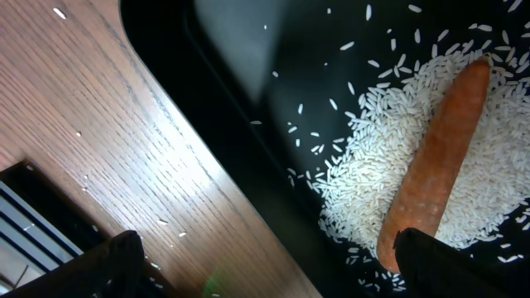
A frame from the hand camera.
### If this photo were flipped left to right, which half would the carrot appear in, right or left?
left

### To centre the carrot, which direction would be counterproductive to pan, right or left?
left

